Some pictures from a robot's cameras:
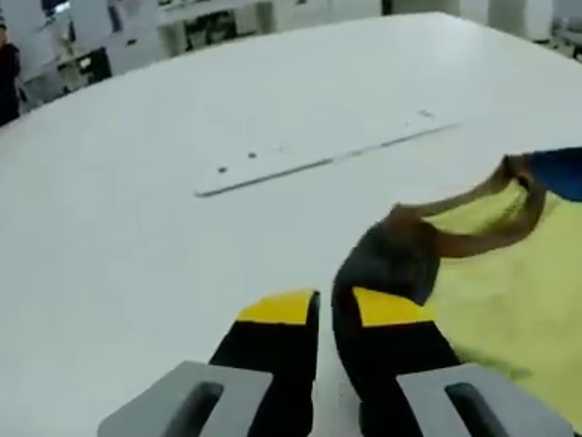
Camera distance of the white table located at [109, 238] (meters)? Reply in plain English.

Somewhere near 0.259 metres.

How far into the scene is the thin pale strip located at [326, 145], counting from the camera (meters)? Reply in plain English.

Roughly 0.308 metres from the viewpoint.

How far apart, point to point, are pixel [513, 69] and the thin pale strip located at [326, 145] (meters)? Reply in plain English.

~0.388 metres

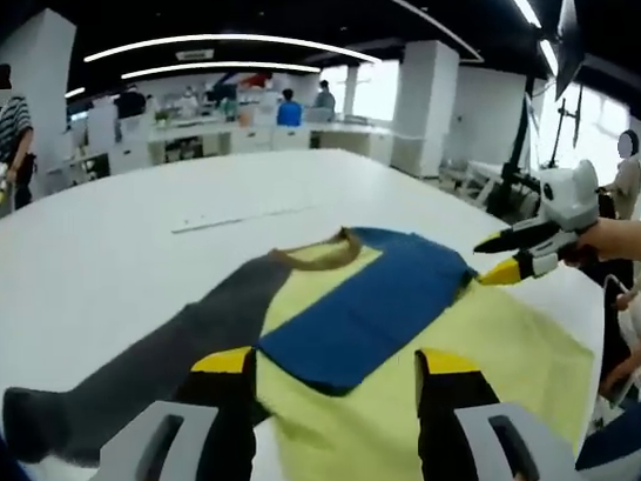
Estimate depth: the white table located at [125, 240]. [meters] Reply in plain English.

It's about 0.331 metres away.

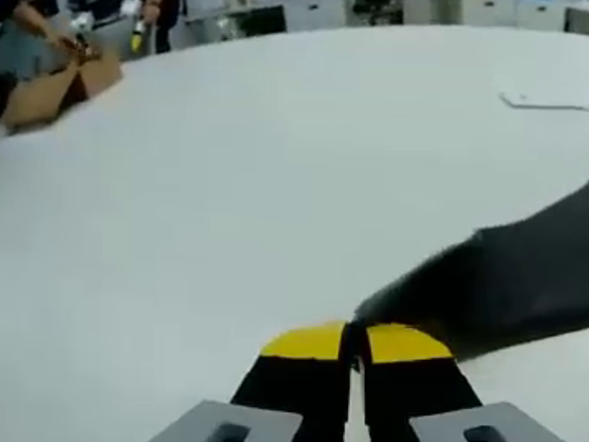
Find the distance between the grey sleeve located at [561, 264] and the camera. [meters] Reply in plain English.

Depth: 0.197 metres.

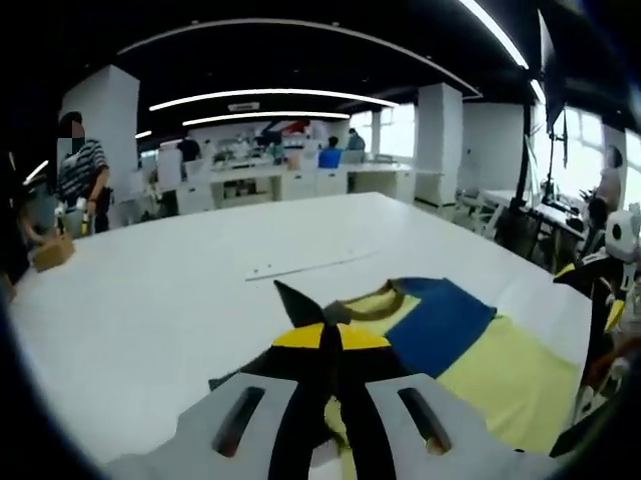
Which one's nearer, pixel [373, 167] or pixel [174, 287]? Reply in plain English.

Pixel [174, 287] is the nearer one.

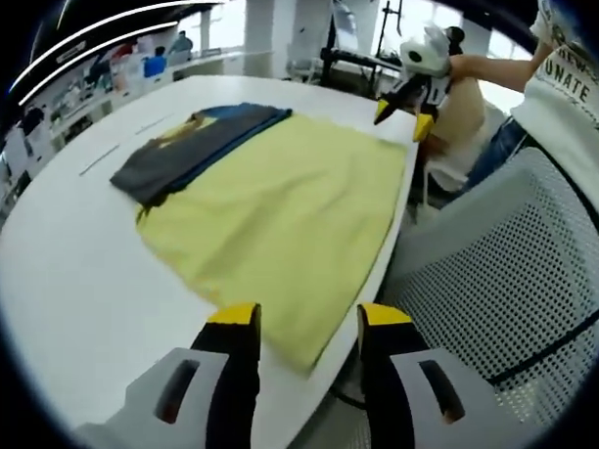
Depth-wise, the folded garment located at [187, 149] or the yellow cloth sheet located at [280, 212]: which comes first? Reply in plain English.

The yellow cloth sheet is closer to the camera.

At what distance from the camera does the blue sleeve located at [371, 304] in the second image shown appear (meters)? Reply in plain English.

Looks like 0.256 metres.

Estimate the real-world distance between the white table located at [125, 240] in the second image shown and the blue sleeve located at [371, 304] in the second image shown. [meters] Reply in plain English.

Best guess: 0.403 metres.

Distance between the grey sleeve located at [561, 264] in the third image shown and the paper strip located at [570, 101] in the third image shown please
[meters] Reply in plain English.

Roughly 0.356 metres.

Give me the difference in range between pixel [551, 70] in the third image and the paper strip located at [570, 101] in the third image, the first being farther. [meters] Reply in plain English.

About 0.108 metres.

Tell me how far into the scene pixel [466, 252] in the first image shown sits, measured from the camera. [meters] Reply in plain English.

0.182 metres from the camera.

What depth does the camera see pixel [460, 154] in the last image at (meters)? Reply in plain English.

Depth: 0.607 metres.

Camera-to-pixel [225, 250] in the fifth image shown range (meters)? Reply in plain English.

0.174 metres or so.

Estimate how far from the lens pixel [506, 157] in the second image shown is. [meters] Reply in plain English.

The depth is 3.293 metres.

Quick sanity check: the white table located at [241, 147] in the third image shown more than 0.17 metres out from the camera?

Yes.

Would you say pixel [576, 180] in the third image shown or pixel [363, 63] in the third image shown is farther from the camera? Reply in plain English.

It would be pixel [363, 63] in the third image shown.

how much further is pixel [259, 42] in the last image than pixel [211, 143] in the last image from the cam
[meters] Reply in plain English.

2.567 metres behind.

